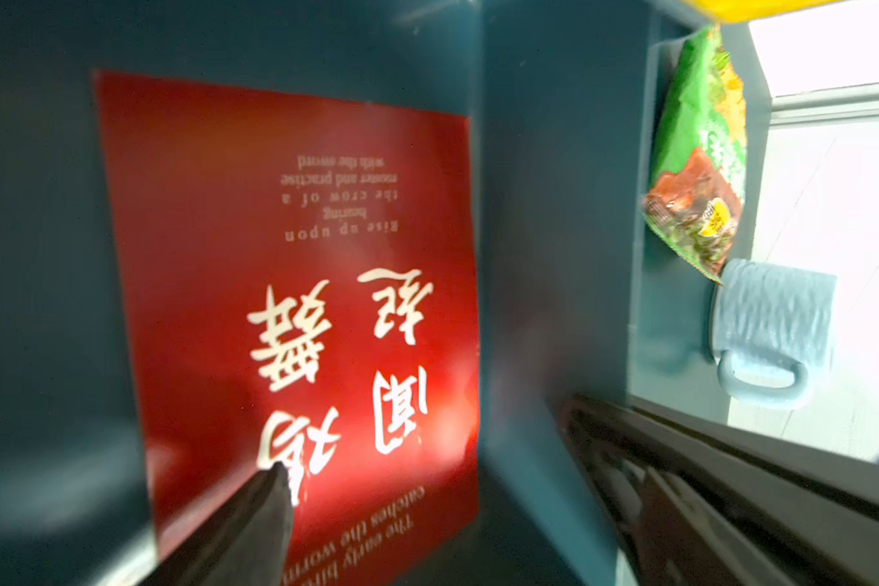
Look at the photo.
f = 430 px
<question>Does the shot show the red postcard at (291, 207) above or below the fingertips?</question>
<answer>above</answer>
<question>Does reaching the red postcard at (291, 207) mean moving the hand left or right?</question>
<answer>left</answer>
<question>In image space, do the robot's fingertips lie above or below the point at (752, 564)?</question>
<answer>above</answer>
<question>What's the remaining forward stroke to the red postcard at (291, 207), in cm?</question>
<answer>3.1</answer>
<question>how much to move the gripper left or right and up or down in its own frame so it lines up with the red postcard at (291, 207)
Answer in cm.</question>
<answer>4.0 left / 5.3 up</answer>
